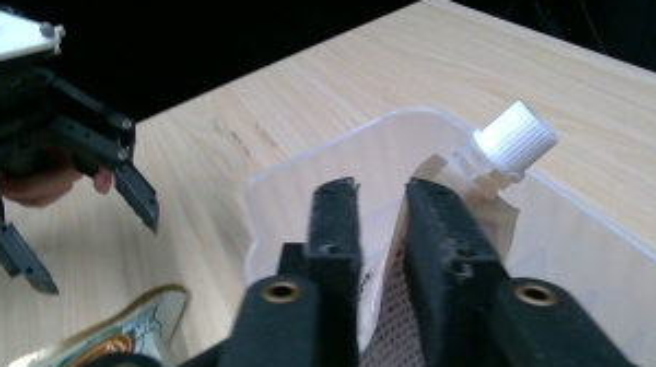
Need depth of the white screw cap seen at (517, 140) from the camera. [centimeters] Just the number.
13.5
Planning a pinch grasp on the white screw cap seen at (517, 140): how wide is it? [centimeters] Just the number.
1.7
